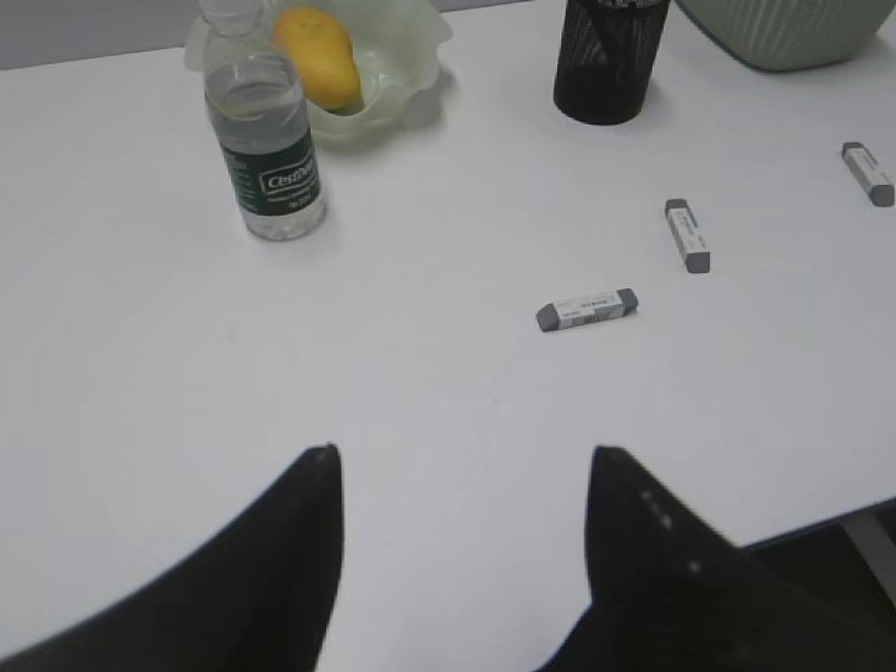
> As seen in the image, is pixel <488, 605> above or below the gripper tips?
below
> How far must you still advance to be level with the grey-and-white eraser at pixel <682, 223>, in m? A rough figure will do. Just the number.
0.38
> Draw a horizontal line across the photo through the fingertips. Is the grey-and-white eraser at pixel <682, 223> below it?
no
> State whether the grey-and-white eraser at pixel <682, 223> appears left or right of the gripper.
right
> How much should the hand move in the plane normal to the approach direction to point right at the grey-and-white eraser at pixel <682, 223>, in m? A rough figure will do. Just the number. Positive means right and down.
0.16, 0.04
